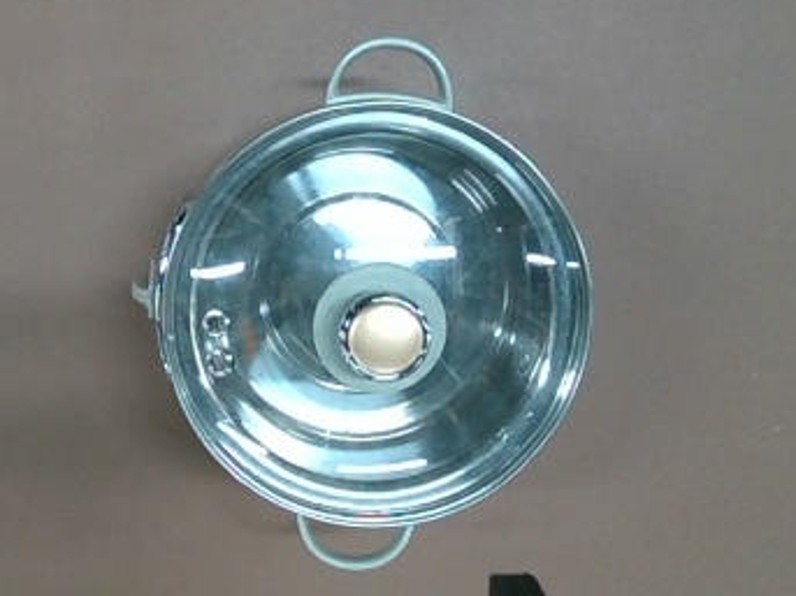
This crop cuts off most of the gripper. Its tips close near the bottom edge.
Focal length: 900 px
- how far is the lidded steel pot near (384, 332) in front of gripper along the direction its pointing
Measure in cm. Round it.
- 29 centimeters.
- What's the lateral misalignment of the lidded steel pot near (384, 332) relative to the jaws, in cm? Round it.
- 6 centimeters right.
